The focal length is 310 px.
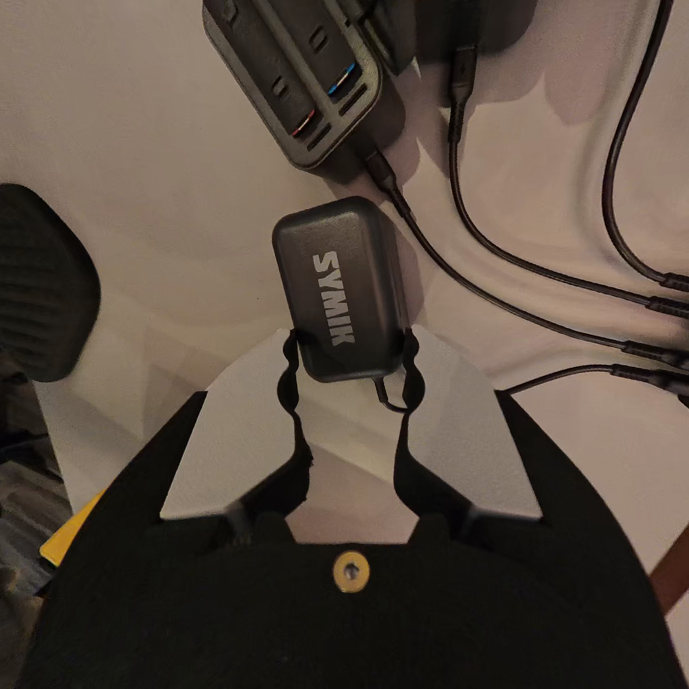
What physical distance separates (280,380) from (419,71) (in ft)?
0.51

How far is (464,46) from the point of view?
0.421 feet

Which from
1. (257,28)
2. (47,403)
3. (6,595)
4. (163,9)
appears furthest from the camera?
(47,403)

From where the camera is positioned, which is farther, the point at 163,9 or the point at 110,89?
the point at 110,89

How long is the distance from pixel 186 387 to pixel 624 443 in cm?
31.0

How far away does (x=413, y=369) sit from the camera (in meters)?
0.10

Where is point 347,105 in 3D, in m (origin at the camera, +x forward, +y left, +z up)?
(0.120, -0.001, 0.089)

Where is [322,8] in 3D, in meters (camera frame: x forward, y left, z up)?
(0.108, 0.007, 0.112)

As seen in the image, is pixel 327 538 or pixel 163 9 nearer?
pixel 163 9

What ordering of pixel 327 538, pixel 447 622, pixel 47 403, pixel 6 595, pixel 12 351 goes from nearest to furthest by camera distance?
pixel 447 622
pixel 6 595
pixel 327 538
pixel 12 351
pixel 47 403

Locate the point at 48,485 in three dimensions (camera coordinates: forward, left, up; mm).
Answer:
(2141, 1999, -961)

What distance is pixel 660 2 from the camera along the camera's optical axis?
10.8 cm

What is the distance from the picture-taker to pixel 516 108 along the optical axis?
13.9 centimetres

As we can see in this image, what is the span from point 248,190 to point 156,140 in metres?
0.07

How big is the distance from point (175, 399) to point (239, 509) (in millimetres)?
261

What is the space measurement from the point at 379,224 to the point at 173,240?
0.578 feet

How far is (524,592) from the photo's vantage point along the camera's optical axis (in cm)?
4.5

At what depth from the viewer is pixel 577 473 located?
0.220 feet

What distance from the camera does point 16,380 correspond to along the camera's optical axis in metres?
1.82

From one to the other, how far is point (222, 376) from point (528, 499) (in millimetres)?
86

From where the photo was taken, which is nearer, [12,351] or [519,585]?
[519,585]

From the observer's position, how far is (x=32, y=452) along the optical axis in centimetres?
206.8

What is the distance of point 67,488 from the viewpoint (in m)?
0.43
